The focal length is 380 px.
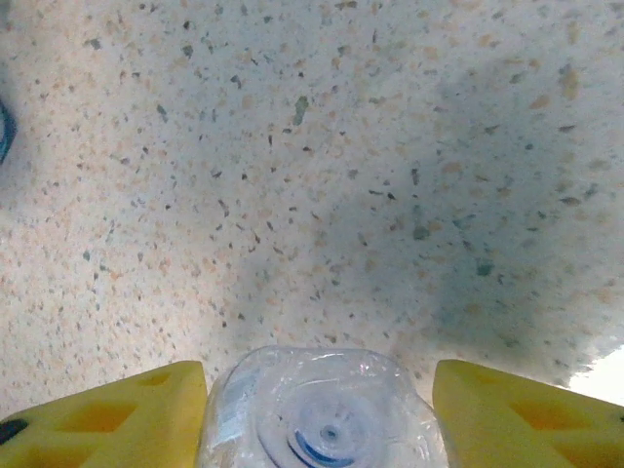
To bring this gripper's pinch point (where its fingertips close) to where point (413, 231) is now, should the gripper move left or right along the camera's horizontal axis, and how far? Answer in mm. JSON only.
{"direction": "right", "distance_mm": 24}

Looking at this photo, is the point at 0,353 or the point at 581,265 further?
the point at 0,353

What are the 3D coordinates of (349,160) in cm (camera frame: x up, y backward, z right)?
(2.0, -9.8, 0.9)

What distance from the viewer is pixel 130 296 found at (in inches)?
5.80

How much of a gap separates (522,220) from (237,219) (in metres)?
0.08

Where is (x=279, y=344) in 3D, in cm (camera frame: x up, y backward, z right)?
(-3.5, -12.4, -1.1)

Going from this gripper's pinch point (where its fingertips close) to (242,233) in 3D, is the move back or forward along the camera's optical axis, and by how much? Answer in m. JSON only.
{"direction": "forward", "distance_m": 0.025}

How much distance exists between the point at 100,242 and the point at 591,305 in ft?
0.51

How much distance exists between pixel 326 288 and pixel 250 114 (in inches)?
2.10

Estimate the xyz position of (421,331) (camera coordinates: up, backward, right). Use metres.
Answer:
(-0.026, -0.103, 0.029)

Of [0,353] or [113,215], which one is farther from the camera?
[0,353]

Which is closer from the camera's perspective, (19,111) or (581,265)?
(581,265)

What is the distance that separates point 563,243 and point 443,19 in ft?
0.18

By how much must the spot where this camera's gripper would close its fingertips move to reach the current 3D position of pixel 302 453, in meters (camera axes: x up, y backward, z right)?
(-0.018, 0.001, -0.004)

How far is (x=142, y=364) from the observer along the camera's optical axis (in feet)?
0.51

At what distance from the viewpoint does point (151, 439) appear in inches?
2.54

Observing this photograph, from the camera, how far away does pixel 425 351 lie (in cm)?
10.4

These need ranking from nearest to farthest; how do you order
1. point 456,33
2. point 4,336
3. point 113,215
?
1. point 456,33
2. point 113,215
3. point 4,336

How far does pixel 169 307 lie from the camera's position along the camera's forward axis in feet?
0.46

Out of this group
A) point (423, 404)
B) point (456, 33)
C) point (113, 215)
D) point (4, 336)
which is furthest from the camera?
point (4, 336)

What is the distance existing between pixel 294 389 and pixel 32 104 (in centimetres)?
13.8

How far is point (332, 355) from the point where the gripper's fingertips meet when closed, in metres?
0.02

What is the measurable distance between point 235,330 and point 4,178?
0.395 feet

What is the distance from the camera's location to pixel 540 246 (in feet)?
0.28

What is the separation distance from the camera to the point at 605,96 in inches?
2.91

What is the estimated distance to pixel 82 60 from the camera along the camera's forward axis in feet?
0.41

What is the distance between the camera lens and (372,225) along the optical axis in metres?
0.10
